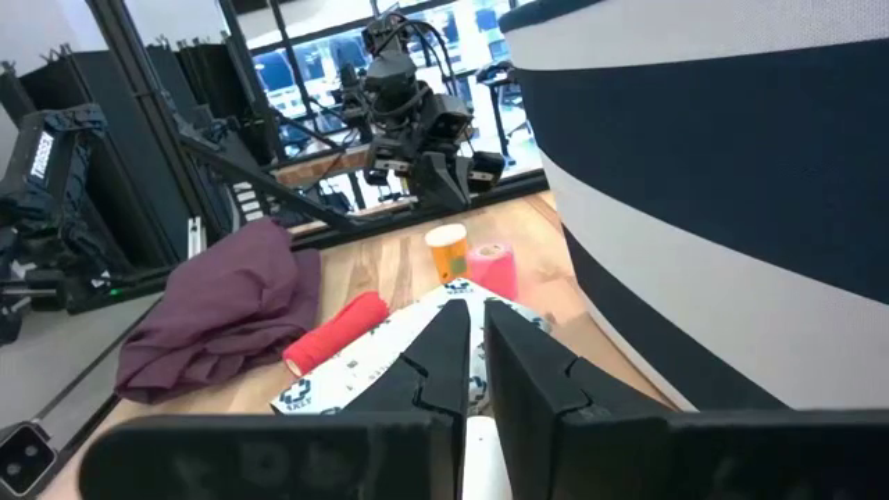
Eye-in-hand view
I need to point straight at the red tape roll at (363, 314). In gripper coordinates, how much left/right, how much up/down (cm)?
Move 8.9 centimetres to the left and 15.9 centimetres down.
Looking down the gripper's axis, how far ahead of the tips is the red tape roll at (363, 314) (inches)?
That'd be 11.7 inches.
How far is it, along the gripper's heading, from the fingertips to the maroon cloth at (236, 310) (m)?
That'd be 0.305 metres.
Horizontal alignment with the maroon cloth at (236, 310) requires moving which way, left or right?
The maroon cloth at (236, 310)? left.
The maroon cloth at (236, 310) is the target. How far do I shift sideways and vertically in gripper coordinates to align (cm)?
Aligning the claw with the maroon cloth at (236, 310) in the gripper's own frame takes 21.7 centimetres to the left and 15.8 centimetres down.
